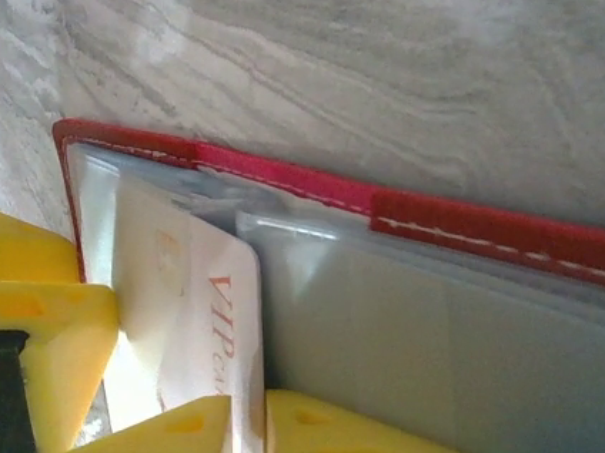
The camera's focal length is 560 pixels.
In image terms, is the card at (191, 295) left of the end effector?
yes
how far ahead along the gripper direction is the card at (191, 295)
0.015 m
